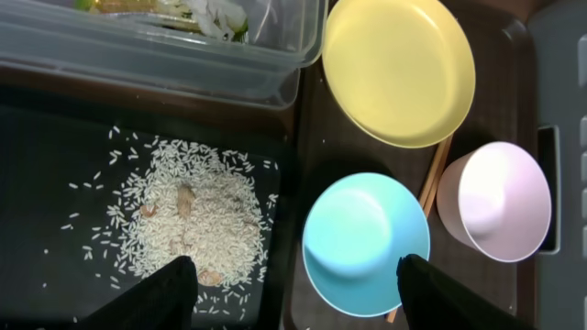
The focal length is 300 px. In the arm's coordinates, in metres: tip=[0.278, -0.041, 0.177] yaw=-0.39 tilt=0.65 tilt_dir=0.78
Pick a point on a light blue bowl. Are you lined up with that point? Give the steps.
Light blue bowl: pixel (365, 229)
Spot straight below the gripper: (237, 229)
Offset right in the image ≈ 0.124 m
Offset up in the image ≈ -0.002 m
Image right, in the arm's axes = (cos(yaw), sin(yaw)) = (cos(-0.39), sin(-0.39)) = (0.925, -0.380)
Image up, in the arm's axes = (-sin(yaw), cos(yaw)) = (0.380, 0.925)
Move = offset right × image right + offset up × image up = 0.124 × (0.925, -0.380) + (-0.002) × (0.380, 0.925) = (0.114, -0.049) m
Target = tip + move = (0.278, -0.041) + (0.114, -0.049) = (0.392, -0.090) m
Length of the move = √(0.114² + (-0.049)²) = 0.124 m
Lined up (within 0.02 m)? 0.124 ≥ 0.02, so no
